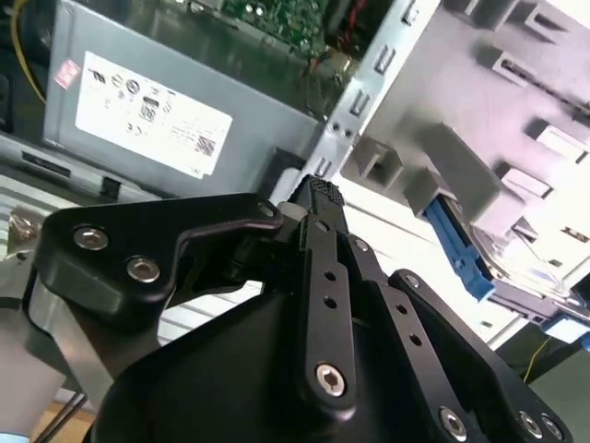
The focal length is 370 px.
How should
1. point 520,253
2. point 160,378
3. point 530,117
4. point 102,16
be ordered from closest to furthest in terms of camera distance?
point 160,378
point 102,16
point 520,253
point 530,117

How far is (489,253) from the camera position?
275mm

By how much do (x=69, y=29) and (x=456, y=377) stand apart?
0.712 ft

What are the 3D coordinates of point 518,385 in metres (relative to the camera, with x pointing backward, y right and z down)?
(-0.091, 0.057, 0.042)

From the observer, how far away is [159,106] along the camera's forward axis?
0.19 metres

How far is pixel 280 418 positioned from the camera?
0.208ft

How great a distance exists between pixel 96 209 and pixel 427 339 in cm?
8.4

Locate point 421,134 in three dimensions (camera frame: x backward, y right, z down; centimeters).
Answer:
(-35.2, 12.4, -8.2)

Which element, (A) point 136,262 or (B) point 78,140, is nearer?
(A) point 136,262

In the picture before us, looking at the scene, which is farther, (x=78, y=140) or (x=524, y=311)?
(x=524, y=311)

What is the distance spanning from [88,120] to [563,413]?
2157mm

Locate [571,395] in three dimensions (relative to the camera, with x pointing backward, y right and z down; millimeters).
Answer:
(-1622, 1245, 793)

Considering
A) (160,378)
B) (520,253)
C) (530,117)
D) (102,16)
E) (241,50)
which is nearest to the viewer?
(160,378)

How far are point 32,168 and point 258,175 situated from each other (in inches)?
5.02

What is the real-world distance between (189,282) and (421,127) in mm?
308

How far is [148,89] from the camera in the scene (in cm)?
18.8

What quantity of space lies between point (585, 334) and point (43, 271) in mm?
345

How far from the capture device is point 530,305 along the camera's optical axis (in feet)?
0.86

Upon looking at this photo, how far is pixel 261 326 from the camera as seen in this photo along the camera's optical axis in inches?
3.20

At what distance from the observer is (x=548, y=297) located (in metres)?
0.26

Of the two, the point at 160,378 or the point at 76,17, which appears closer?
the point at 160,378

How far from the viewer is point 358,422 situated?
0.219 ft

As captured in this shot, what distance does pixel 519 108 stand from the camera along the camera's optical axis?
333mm
